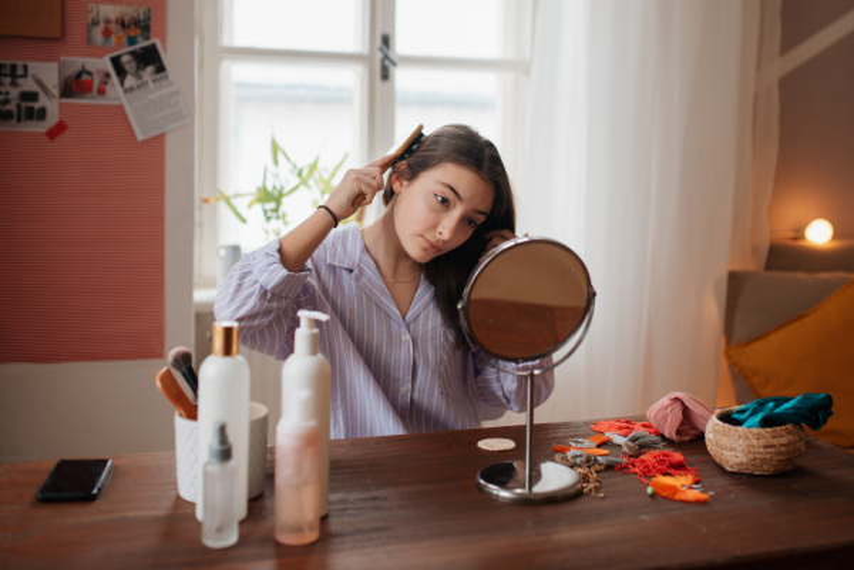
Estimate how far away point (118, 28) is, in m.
2.043
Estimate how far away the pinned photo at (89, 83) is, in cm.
204.7
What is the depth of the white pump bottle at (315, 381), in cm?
88.2
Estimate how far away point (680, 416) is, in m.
1.259
